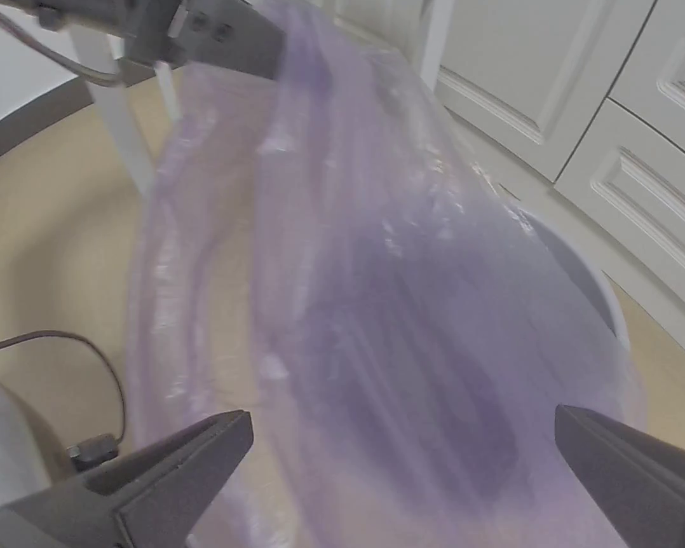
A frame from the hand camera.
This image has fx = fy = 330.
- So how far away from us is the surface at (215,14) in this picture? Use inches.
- About 3.7 in.
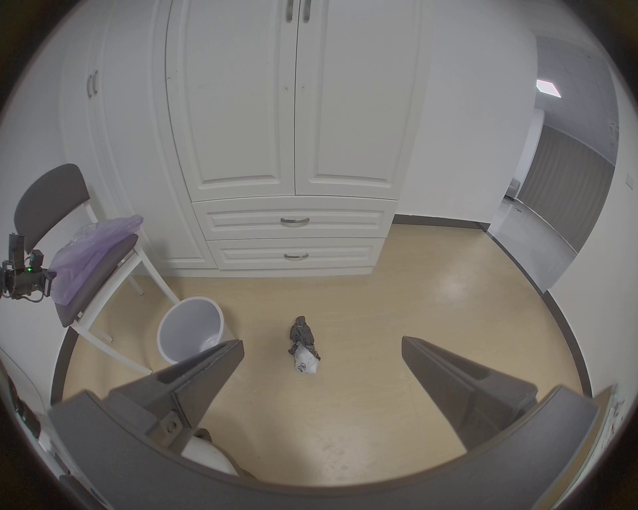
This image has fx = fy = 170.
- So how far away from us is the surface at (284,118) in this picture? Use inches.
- About 16.1 in.
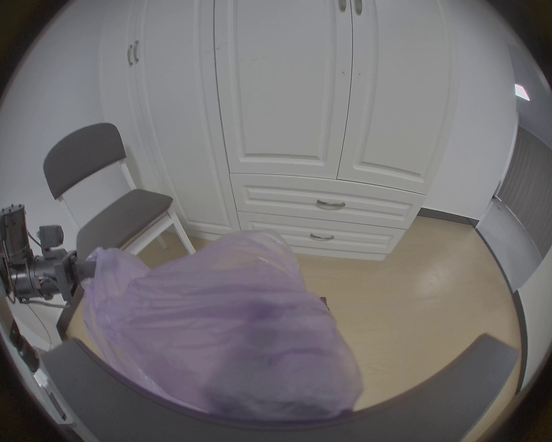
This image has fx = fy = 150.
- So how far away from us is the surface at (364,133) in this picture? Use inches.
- About 14.7 in.
